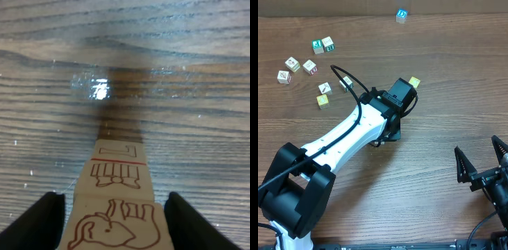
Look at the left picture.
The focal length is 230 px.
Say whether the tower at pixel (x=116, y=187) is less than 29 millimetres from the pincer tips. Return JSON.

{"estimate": true}

